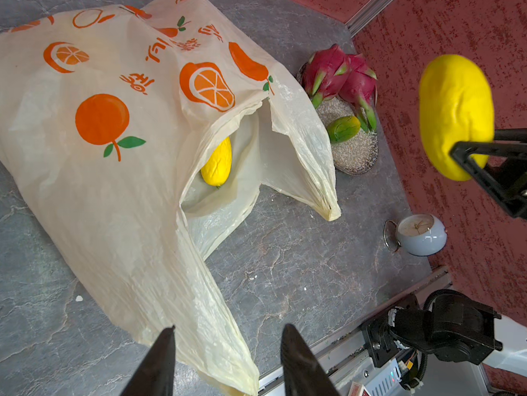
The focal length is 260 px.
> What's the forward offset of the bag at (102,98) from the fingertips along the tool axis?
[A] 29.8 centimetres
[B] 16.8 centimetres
B
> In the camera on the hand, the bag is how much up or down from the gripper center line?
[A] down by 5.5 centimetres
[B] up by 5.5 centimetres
B
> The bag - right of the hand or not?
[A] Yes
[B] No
B
